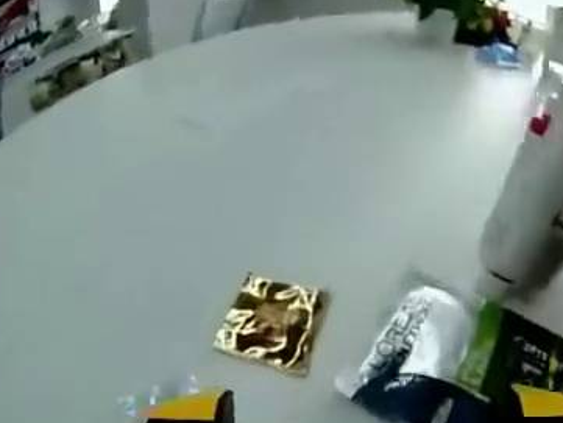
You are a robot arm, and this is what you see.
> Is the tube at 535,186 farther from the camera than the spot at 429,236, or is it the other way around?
the spot at 429,236
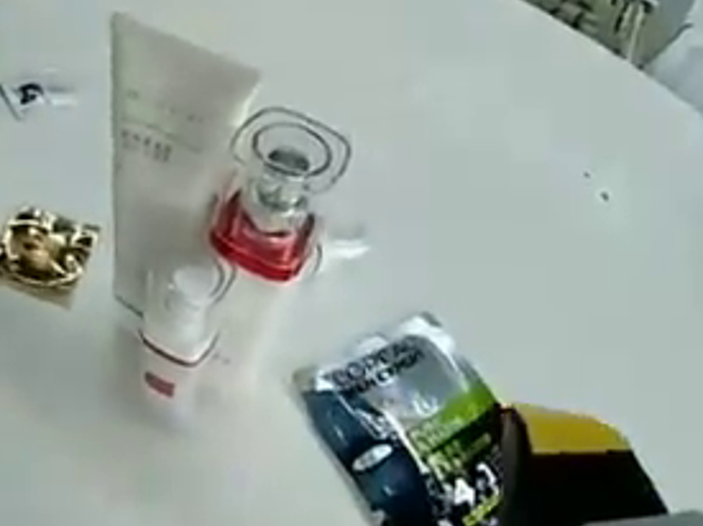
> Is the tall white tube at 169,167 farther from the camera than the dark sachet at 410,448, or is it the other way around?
the dark sachet
